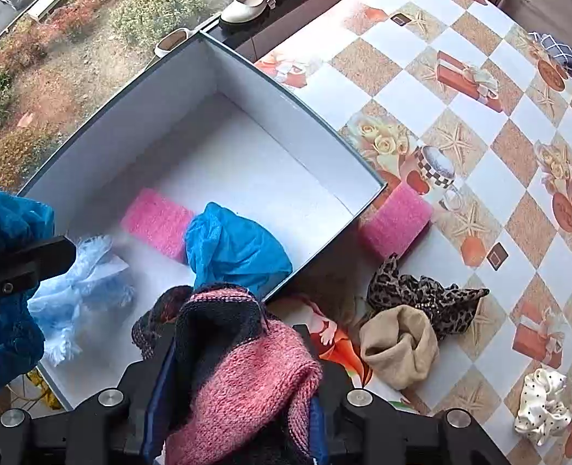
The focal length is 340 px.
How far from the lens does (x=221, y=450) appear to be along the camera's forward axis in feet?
0.251

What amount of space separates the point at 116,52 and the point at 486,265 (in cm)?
221.2

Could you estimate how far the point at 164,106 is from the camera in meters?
0.296

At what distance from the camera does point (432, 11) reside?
36.6cm

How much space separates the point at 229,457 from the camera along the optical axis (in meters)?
0.080

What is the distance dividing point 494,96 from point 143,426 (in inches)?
18.21

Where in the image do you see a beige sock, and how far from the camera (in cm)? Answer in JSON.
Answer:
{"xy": [398, 346], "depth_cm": 22.4}

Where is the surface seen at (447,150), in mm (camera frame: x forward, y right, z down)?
(329, 178, -89)

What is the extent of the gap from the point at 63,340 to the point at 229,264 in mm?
144

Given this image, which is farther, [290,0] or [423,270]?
[290,0]

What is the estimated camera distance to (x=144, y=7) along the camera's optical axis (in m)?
1.786

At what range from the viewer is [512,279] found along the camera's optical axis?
300mm

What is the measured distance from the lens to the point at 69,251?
0.128 meters

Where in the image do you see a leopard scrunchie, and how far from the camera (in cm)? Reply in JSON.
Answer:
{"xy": [423, 295], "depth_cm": 26.6}

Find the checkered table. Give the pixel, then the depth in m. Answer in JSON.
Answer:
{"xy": [505, 137], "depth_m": 0.331}

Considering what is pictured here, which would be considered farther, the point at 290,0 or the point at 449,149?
the point at 290,0

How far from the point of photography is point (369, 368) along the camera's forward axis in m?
0.230

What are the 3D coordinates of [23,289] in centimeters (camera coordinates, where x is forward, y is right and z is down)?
(10.3, -10.4, 2.2)

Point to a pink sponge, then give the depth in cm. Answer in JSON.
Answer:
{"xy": [158, 224], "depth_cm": 29.3}

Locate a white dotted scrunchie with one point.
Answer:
(543, 406)

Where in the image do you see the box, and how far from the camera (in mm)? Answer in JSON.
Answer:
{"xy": [287, 115], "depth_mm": 267}

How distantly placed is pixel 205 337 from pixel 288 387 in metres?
0.034

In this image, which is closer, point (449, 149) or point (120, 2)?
point (449, 149)
